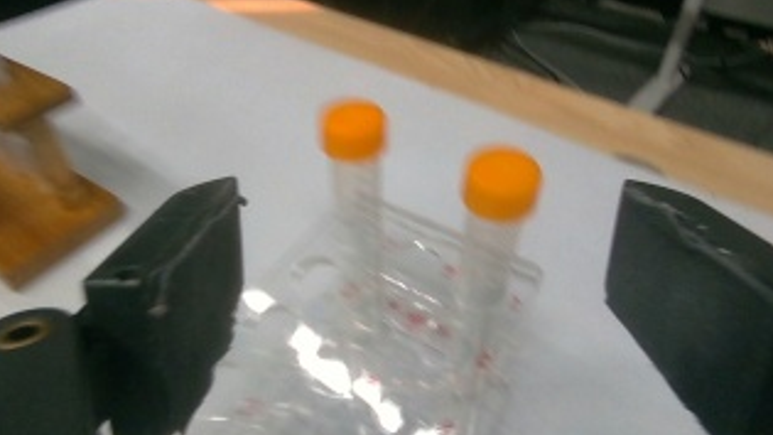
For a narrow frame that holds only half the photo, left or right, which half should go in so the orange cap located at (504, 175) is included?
right

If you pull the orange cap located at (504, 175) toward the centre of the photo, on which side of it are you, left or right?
left

